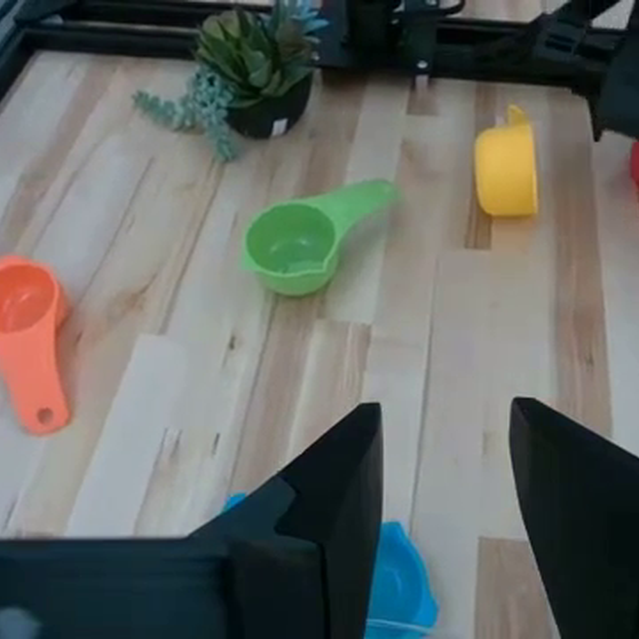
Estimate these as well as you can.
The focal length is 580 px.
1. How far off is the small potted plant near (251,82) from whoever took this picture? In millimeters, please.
469 mm.
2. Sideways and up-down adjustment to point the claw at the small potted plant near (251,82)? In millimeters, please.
Left: 128 mm, up: 83 mm.
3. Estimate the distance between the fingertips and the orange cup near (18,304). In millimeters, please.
434 mm.
